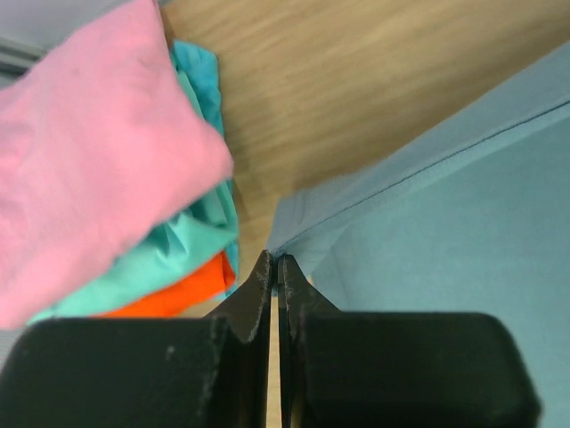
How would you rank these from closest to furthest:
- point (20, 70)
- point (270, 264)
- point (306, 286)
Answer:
point (306, 286) → point (270, 264) → point (20, 70)

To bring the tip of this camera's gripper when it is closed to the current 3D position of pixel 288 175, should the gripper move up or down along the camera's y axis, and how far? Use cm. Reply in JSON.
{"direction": "up", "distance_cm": 5.3}

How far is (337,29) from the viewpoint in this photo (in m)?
0.27

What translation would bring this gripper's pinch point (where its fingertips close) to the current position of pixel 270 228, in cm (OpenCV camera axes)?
(-1.1, -0.7, 16.5)

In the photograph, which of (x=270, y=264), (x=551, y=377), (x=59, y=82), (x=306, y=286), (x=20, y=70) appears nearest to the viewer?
(x=306, y=286)

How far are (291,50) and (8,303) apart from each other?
286 mm

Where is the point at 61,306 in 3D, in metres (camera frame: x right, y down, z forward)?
(-0.187, 0.075, 0.288)

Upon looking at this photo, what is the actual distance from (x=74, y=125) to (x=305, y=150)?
0.18 m

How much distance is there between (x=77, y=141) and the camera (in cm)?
25.4

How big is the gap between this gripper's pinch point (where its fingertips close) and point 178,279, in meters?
0.15

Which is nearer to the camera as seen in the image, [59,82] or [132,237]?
[132,237]

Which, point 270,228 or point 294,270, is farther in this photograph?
point 270,228

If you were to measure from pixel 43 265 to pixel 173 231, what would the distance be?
93 millimetres

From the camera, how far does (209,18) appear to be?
30.5 cm

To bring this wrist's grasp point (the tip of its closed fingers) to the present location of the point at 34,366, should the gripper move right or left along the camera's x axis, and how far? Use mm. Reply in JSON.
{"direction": "left", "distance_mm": 19}

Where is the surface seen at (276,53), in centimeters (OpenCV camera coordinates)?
(-0.8, -13.5, 29.0)

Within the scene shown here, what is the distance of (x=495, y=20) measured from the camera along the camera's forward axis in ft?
0.77

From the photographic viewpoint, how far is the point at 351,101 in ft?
0.90

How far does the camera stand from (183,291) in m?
0.29

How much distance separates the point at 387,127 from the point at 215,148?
5.19 inches

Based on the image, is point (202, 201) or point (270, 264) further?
point (202, 201)

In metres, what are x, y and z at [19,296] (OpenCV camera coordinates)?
(-0.190, 0.057, 0.246)

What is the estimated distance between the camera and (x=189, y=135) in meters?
0.24

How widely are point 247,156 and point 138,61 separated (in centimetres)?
11.2

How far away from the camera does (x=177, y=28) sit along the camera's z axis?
12.49 inches

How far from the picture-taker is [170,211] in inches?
9.45

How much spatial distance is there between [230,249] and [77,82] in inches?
7.08
